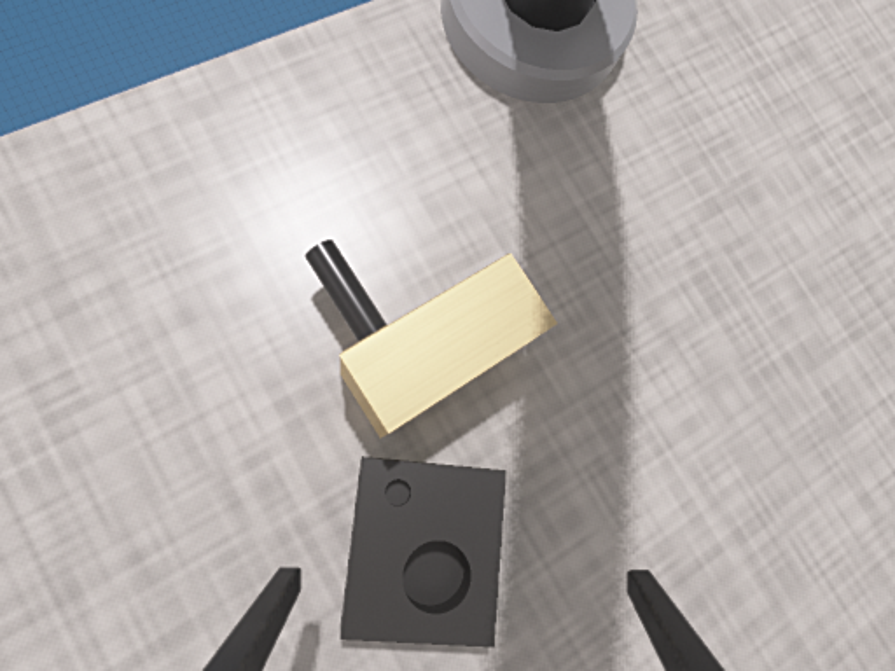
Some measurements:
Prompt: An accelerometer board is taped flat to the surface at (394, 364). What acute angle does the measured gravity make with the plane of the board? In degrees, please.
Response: 90°

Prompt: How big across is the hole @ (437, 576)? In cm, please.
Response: 2.5 cm

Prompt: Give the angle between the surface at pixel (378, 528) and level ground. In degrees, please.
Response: 0°

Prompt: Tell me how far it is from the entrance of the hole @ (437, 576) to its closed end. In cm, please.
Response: 1.3 cm

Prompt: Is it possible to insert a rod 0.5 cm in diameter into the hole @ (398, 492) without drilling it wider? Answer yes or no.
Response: yes

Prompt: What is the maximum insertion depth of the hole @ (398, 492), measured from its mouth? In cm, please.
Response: 0.5 cm

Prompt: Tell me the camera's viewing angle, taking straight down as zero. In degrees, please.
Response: 16°

